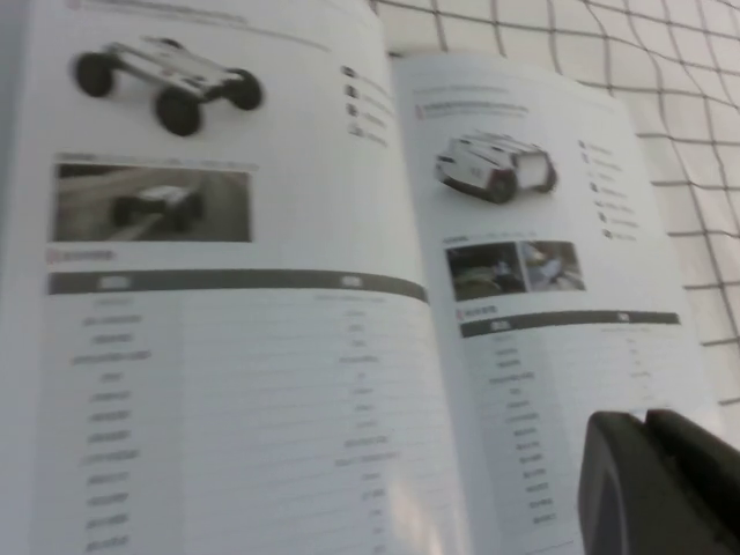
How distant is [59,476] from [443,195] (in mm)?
244

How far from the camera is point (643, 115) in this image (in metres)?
0.536

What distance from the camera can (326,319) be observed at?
1.069 feet

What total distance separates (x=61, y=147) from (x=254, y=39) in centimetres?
11.8

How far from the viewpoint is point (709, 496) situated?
3.54 inches

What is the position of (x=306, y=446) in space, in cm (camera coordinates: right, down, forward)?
(-2.6, 7.0, 30.5)

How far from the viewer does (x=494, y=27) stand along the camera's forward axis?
0.510 metres

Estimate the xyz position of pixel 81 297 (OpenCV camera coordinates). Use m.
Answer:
(-0.120, 0.005, 0.297)

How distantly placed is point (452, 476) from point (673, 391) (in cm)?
16.8

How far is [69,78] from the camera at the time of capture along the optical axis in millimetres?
334

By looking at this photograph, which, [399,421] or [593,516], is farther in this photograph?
[399,421]

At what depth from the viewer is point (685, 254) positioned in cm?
48.7

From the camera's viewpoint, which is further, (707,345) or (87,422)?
(707,345)

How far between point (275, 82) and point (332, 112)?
33 mm

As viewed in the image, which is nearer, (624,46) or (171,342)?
(171,342)

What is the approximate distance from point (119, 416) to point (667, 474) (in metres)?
0.243

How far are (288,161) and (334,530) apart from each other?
0.176 meters

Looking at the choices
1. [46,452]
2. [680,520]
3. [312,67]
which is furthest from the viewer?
[312,67]

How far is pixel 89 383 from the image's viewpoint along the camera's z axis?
11.34 inches

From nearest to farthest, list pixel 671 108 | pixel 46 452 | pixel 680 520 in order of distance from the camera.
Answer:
1. pixel 680 520
2. pixel 46 452
3. pixel 671 108

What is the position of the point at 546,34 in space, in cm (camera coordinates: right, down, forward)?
(13.6, -19.1, 53.0)

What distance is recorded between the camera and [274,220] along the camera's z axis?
13.15 inches

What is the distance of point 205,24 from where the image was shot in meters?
0.369
